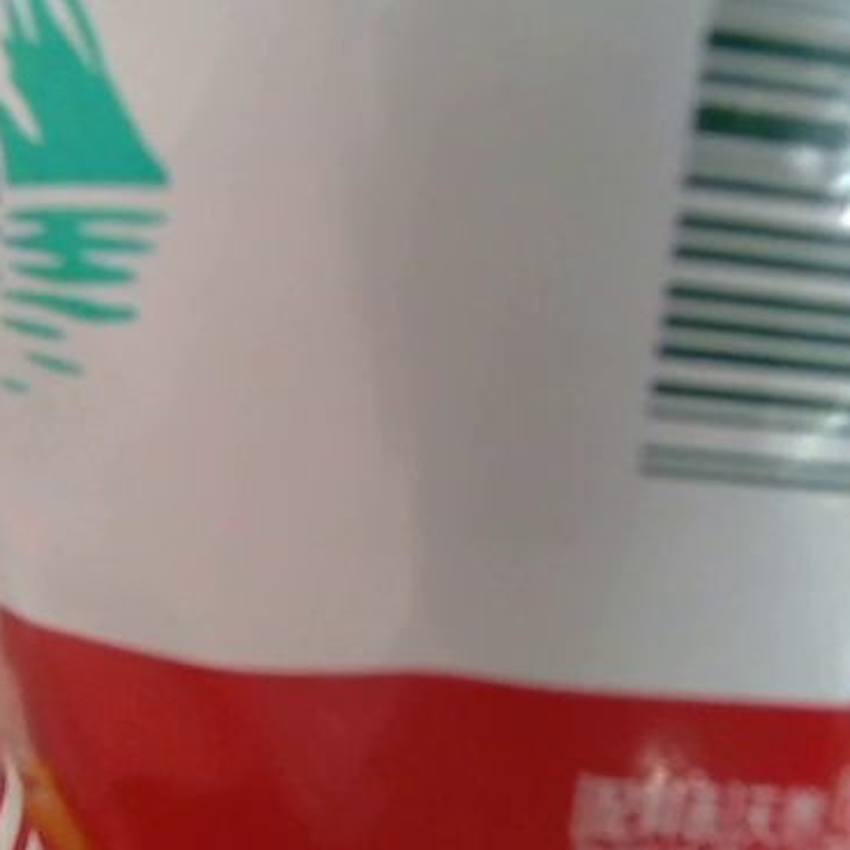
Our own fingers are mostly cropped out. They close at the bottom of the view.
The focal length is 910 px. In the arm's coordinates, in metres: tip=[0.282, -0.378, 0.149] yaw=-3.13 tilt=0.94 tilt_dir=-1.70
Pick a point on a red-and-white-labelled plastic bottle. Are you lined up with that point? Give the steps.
Red-and-white-labelled plastic bottle: pixel (502, 504)
Spot straight below the gripper: (363, 818)
Error right in the picture ≈ -0.003 m
Error up in the picture ≈ 0.008 m
Picture right, in the arm's axes = (cos(yaw), sin(yaw)) = (cos(-3.13), sin(-3.13)) = (-1.000, -0.012)
Picture up, in the arm's axes = (-sin(yaw), cos(yaw)) = (0.012, -1.000)
Move = error right × picture right + error up × picture up = -0.003 × (-1.000, -0.012) + 0.008 × (0.012, -1.000) = (0.003, -0.008) m
Goal = tip + move = (0.282, -0.378) + (0.003, -0.008) = (0.285, -0.386) m
Length of the move = √(0.003² + (-0.008)²) = 0.009 m
Lined up (within 0.02 m)? 0.009 < 0.02, so yes
